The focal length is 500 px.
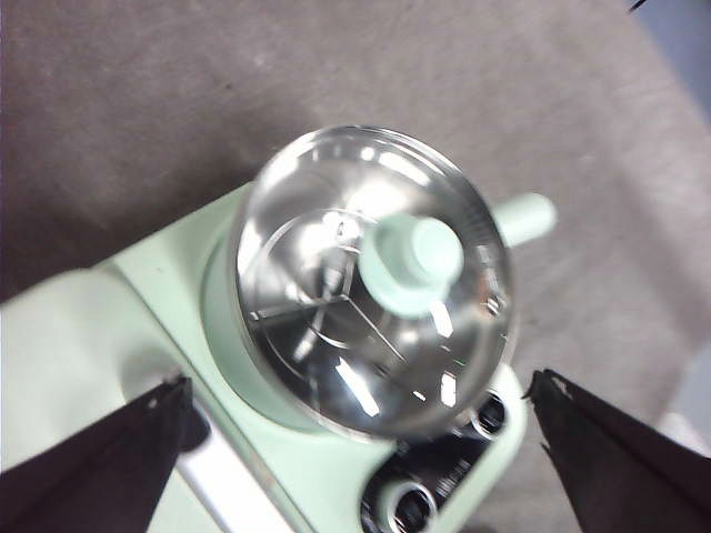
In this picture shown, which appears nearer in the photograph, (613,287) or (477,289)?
(477,289)

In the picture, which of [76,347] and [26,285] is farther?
[26,285]

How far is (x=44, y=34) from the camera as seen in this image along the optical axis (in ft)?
1.143

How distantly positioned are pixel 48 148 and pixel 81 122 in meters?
0.028

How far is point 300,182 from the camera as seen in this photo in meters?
0.257

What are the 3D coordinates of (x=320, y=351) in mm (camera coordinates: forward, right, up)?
(247, -21, -41)

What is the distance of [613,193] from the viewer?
1.894 feet

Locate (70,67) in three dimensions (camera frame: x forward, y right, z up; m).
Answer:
(0.350, -0.203, 0.139)

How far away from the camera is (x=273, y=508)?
0.722ft

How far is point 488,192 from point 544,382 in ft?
1.316

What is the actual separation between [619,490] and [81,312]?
0.772ft

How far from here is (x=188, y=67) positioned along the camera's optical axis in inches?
15.29

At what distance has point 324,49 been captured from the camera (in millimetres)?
450

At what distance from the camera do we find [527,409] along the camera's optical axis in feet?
1.473

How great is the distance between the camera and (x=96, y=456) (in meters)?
0.086

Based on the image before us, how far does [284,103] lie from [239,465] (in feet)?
0.979

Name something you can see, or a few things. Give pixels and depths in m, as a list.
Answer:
- green knob (418, 261): 0.211 m

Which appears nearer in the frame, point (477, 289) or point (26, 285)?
point (477, 289)
